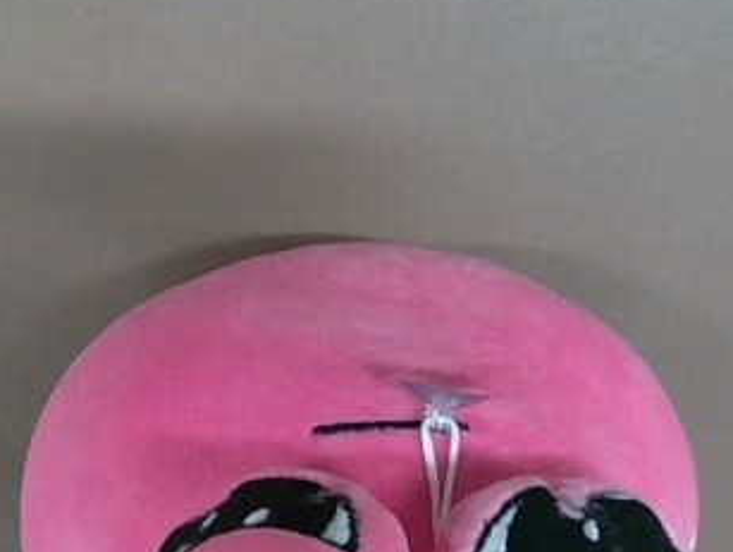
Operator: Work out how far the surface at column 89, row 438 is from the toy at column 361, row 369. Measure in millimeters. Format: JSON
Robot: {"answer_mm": 66}
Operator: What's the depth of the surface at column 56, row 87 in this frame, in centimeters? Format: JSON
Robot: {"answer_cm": 29.9}
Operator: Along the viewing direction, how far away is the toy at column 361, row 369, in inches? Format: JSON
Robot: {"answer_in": 8.0}
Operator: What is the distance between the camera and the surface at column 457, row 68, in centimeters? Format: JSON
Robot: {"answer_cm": 29.8}
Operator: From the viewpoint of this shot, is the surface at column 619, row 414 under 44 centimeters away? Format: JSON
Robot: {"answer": true}
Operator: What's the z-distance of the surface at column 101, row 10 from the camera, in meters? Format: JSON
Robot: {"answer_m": 0.294}
